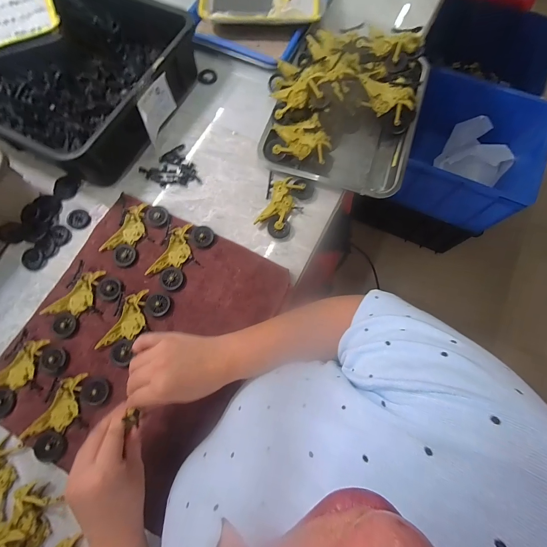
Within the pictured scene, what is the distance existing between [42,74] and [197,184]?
14.70 inches

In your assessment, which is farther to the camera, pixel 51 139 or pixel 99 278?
pixel 51 139

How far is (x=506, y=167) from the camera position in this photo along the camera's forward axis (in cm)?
108.8

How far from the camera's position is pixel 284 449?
242mm

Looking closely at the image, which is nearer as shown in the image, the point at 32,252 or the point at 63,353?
the point at 63,353

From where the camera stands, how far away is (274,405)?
11.33 inches

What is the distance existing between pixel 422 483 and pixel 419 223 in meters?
1.274

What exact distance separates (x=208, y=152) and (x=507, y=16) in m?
1.503

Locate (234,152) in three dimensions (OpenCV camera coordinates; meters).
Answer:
(-0.076, -0.233, 0.553)

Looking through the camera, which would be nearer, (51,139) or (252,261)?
(252,261)

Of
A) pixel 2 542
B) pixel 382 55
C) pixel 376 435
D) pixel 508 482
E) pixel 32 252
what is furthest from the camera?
pixel 382 55

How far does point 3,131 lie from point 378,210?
1.185 metres

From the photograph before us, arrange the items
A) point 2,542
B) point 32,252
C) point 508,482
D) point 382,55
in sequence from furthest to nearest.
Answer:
point 382,55
point 32,252
point 2,542
point 508,482

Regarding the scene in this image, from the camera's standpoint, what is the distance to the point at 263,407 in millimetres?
295

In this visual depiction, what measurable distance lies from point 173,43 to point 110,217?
0.323 m

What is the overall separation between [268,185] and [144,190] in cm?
22.5

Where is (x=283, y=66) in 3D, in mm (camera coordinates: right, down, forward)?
(19, -395, 548)

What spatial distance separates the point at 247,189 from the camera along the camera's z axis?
0.526 meters

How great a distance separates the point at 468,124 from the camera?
42.47 inches

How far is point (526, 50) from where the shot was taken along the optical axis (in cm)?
111.6

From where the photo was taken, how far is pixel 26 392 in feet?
1.365

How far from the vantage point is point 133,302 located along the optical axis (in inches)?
17.61

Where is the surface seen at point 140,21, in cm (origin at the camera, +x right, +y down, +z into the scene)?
(-28.8, -54.6, 62.4)
